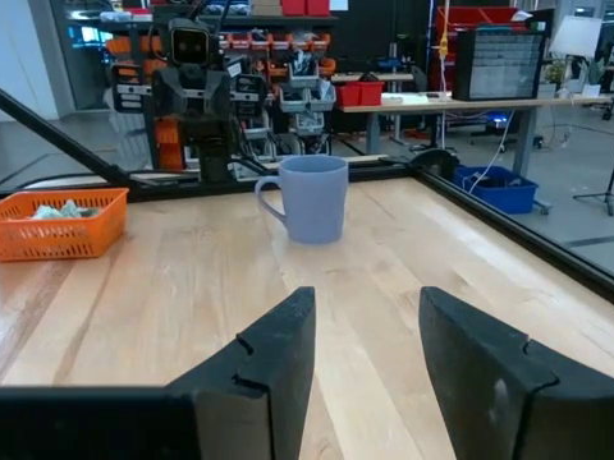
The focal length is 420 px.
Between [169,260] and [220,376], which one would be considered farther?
[169,260]

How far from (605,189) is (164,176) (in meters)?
3.579

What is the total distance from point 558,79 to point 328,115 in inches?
59.65

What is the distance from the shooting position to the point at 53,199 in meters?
0.580

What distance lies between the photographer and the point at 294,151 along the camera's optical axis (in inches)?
93.41

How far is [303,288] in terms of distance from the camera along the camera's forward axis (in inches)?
4.43

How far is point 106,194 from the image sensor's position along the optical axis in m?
0.582

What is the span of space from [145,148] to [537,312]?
2598 mm

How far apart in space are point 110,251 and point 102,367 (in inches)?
9.07

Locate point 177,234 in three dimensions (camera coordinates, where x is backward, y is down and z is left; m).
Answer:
(-0.574, 0.006, 0.177)

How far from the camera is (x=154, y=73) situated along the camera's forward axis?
1.650 feet

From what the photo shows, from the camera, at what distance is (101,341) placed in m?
0.367

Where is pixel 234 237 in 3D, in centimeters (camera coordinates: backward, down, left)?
(-56.3, 1.0, 9.7)

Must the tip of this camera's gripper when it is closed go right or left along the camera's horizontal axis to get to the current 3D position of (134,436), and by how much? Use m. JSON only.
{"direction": "left", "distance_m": 0.031}

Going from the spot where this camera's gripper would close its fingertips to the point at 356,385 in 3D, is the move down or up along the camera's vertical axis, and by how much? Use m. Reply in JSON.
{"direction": "down", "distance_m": 0.098}

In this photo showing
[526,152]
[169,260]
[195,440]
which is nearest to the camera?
[195,440]

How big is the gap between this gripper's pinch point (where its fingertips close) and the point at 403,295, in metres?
0.323

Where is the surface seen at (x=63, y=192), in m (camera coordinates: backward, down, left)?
(-0.578, -0.051, 0.332)

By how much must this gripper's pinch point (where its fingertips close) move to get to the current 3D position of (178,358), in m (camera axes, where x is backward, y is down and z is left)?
(-0.236, 0.087, 0.121)

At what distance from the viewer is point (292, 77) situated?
216.8 centimetres

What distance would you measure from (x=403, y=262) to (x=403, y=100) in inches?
86.82

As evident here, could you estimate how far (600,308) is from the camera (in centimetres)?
38.1

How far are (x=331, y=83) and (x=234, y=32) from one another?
57.5cm

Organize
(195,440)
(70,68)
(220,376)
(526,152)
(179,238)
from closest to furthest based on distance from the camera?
(195,440) → (220,376) → (179,238) → (526,152) → (70,68)

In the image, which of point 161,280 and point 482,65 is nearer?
point 161,280

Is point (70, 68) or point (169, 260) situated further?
point (70, 68)

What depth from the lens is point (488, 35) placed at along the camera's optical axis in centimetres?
227.6
